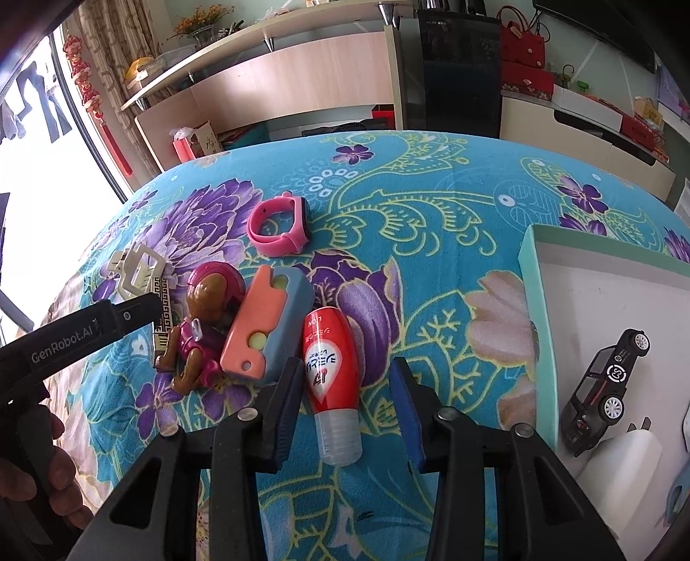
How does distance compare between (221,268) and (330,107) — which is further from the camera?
(330,107)

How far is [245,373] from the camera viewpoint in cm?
11.6

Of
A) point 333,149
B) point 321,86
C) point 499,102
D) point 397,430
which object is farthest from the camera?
point 321,86

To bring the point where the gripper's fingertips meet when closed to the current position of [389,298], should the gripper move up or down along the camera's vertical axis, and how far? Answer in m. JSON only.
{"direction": "up", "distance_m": 0.036}

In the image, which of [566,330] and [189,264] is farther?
[189,264]

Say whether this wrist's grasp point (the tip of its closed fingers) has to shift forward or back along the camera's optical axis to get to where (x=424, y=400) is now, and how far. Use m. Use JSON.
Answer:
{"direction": "back", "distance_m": 0.046}

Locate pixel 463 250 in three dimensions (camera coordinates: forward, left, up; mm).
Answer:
(159, -79, 30)

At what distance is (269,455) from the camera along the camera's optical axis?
61 millimetres

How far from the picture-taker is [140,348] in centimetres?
15.7

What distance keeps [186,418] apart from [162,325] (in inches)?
2.52

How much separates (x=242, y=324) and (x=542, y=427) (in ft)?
0.51

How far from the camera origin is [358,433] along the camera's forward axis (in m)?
0.10

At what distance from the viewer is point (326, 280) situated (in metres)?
0.17

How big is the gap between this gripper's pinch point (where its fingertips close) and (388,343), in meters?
0.03

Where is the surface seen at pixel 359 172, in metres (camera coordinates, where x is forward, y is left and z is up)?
(0.224, -0.014, 0.114)

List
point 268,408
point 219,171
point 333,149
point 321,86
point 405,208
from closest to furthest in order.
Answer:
point 268,408
point 405,208
point 333,149
point 219,171
point 321,86

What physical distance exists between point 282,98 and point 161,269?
1.35 m

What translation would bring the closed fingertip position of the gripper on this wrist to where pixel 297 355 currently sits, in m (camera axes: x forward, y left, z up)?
(0.003, 0.025, 0.006)

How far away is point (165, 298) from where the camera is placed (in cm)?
17.3

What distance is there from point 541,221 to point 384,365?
0.17 m

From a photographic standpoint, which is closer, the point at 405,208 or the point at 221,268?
the point at 221,268

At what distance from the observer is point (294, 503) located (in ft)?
0.30

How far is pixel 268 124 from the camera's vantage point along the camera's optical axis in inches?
54.57

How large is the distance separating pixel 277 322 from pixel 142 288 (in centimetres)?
15.0

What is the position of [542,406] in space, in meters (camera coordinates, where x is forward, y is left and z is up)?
(0.084, -0.087, -0.048)

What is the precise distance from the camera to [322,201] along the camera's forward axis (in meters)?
0.21

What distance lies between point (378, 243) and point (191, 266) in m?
0.16
